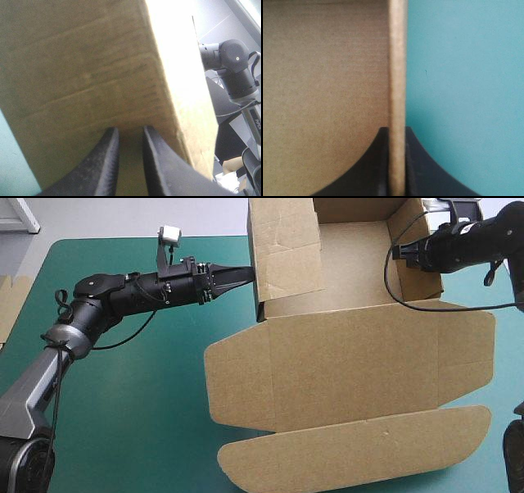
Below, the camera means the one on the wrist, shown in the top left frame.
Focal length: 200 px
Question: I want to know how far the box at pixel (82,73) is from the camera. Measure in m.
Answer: 0.112m

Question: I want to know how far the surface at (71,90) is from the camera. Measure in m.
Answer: 0.116m

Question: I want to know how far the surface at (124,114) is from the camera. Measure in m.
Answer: 0.115m

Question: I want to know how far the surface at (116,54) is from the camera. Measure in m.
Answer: 0.107m

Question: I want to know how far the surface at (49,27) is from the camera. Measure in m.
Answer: 0.108m

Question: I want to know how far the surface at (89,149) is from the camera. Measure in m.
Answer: 0.124m

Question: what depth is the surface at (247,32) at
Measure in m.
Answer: 1.838m

